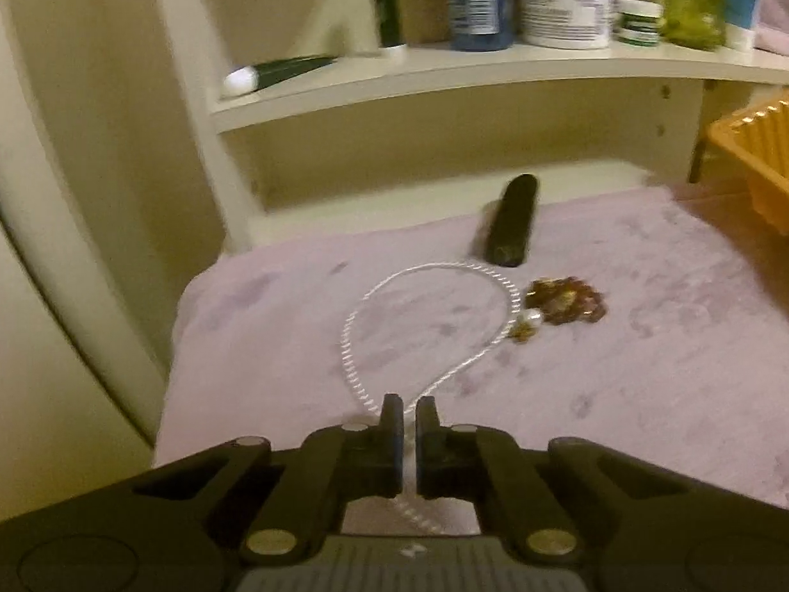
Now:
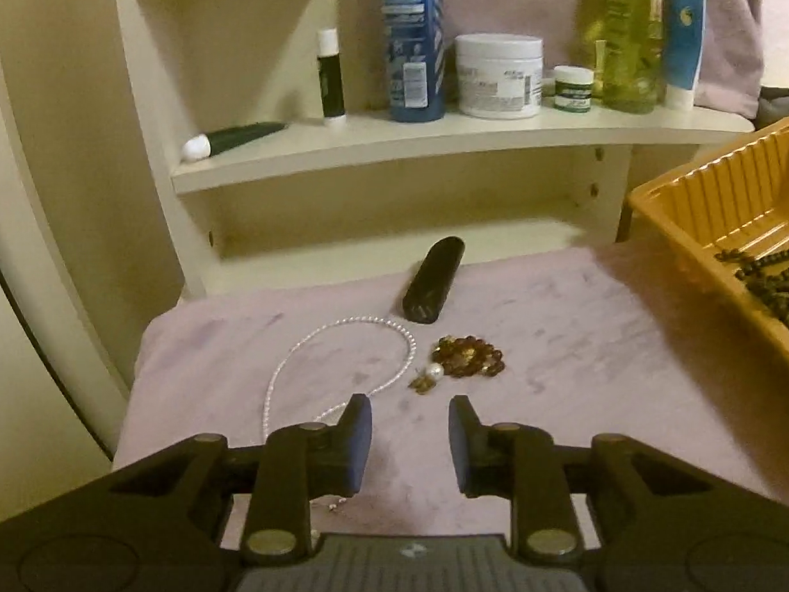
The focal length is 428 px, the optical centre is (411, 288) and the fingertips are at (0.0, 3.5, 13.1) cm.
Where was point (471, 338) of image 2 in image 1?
[571, 280]
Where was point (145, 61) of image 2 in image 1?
out of view
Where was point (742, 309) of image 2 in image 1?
out of view
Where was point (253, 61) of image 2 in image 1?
out of view
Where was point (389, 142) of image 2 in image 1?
[456, 69]
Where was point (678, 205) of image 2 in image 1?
[753, 144]
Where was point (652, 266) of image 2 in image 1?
[730, 207]
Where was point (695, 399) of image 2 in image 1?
out of view
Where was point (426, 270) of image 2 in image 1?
[504, 211]
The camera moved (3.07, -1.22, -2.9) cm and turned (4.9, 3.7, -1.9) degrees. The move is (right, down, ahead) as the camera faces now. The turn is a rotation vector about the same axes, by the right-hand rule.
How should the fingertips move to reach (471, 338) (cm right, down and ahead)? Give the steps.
Match in image 1: (571, 280)
Lens distortion: too large to triangulate
Depth: about 23.0 cm
Right of the camera = (x - centre x) * depth / focal length = (471 - 411) * 23.0 / 428 = 3.2 cm
Down from the camera = (y - centre y) * depth / focal length = (338 - 288) * 23.0 / 428 = 2.7 cm
From the fingertips = (right, down, depth) - fingertips = (3.2, 2.7, 23.0) - (0.0, 3.5, 13.1) = (3.2, -0.8, 9.9) cm
Would closing now pinch that exact spot? no
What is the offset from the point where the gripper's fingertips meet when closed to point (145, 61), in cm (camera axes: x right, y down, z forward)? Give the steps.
Match in image 1: out of view, so can't triangulate
Depth: about 18.3 cm
Right of the camera: about -15.1 cm
Down from the camera: about -12.9 cm
From the fingertips = (right, down, depth) - fingertips = (-15.1, -12.9, 18.3) - (0.0, 3.5, 13.1) = (-15.1, -16.4, 5.2) cm
Would closing now pinch that exact spot? no
